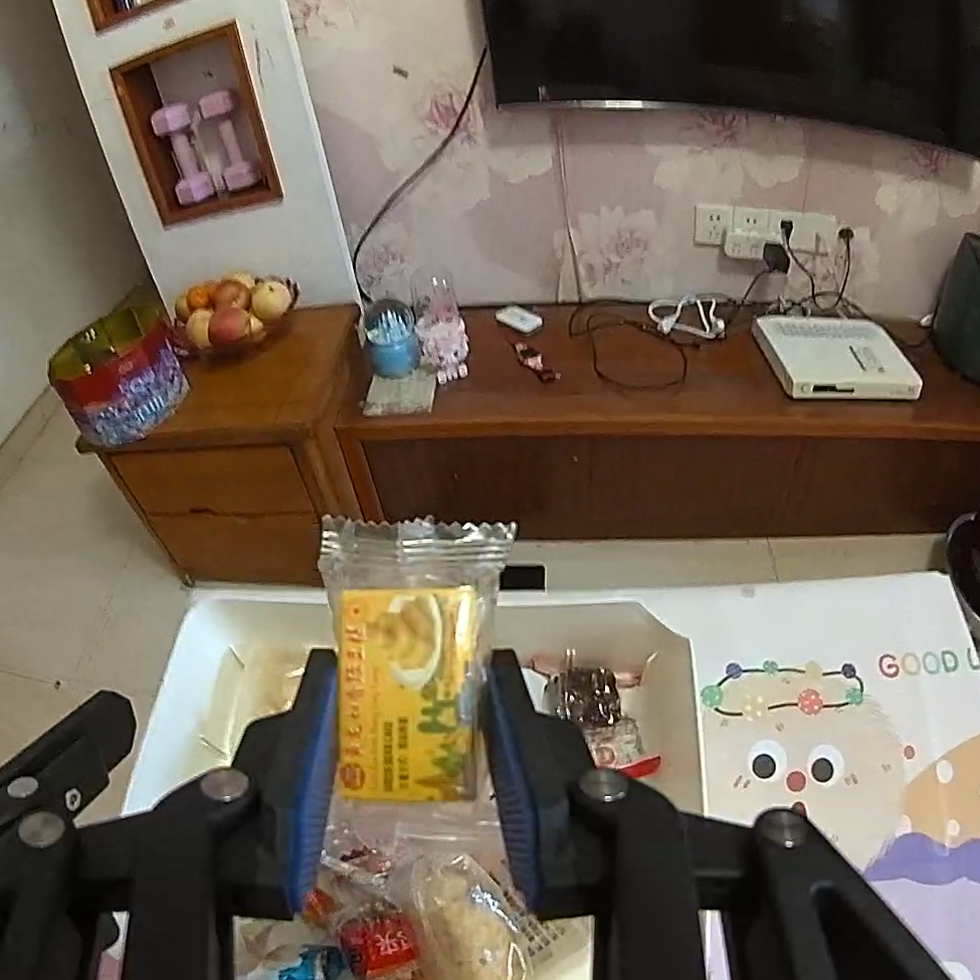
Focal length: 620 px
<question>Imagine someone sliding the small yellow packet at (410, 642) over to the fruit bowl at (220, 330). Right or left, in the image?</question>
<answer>left</answer>
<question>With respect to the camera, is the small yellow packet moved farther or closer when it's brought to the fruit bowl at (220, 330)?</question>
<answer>farther</answer>
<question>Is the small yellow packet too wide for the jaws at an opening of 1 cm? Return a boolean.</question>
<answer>true</answer>
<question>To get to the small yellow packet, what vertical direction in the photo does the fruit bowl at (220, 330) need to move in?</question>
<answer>down</answer>
